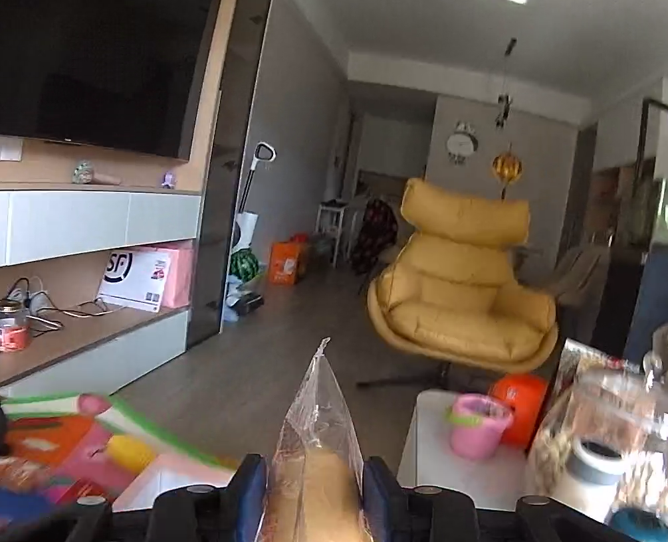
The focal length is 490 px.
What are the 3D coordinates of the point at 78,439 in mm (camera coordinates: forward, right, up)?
(463, -277, -175)

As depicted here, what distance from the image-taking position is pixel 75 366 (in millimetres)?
1430

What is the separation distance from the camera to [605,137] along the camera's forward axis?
4194 mm

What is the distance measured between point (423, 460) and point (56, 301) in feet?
5.069

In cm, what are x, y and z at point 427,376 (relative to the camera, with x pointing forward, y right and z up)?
(232.7, 45.6, -50.3)

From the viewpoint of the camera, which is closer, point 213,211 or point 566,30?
point 213,211

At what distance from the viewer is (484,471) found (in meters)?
0.796

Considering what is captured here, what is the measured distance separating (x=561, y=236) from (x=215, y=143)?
399.0 centimetres

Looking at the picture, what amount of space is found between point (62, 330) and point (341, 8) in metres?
3.935

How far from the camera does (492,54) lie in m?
4.484

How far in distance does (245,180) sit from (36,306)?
154.7 cm

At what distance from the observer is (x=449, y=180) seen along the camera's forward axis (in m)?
5.452

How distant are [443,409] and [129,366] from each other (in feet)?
4.141

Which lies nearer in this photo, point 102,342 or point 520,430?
point 520,430

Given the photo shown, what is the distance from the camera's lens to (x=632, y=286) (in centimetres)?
188.7

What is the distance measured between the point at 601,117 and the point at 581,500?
4.986 meters

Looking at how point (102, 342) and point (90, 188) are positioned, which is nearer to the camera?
point (90, 188)

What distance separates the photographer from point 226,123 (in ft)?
7.613

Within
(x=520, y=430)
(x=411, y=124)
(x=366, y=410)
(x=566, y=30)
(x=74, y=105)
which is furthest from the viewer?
(x=411, y=124)

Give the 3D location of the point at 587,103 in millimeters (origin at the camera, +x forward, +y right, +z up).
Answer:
(4772, 2776, 1941)

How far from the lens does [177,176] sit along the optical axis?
212.9cm

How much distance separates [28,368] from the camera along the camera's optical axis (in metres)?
1.205

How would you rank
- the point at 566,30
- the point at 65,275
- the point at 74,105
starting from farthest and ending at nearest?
1. the point at 566,30
2. the point at 65,275
3. the point at 74,105
